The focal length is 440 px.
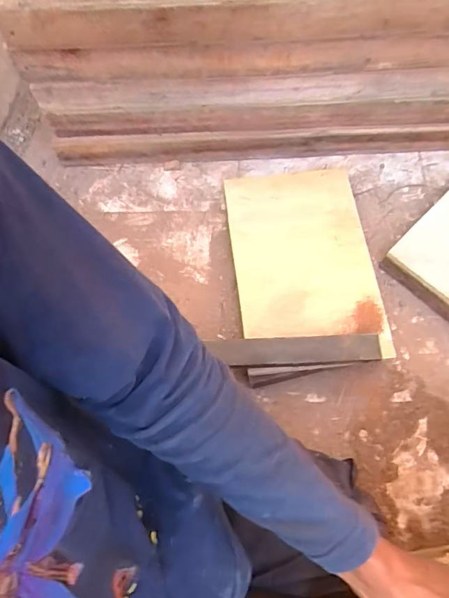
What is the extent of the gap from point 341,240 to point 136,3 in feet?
1.714

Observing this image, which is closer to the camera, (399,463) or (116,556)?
(116,556)

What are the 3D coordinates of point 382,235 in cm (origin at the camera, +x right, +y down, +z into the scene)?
(32.0, -12.9, 89.5)

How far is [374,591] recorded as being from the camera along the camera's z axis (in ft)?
1.032

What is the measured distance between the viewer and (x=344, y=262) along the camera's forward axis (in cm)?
82.8

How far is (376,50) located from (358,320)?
454 millimetres

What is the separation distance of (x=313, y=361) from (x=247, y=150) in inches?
19.98

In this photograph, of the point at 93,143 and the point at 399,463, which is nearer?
the point at 399,463

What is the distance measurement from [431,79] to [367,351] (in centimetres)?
51.1

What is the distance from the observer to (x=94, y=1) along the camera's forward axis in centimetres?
67.5

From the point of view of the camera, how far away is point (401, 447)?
749mm

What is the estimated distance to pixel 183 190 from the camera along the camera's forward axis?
0.979 m

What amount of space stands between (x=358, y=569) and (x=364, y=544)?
0.024 metres

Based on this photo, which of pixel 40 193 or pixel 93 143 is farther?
pixel 93 143

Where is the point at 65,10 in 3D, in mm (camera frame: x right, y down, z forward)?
(-246, -447, 685)

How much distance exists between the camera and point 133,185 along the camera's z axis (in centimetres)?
97.1

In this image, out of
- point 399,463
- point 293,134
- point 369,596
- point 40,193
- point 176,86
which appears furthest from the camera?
point 293,134

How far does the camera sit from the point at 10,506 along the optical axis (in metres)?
0.219

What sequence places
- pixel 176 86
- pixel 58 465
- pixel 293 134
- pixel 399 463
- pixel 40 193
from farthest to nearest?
1. pixel 293 134
2. pixel 176 86
3. pixel 399 463
4. pixel 58 465
5. pixel 40 193

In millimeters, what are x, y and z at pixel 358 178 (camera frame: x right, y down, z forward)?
(290, -261, 952)

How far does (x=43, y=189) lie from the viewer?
241mm

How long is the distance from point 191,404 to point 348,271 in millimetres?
575

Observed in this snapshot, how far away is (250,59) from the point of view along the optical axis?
0.768 meters
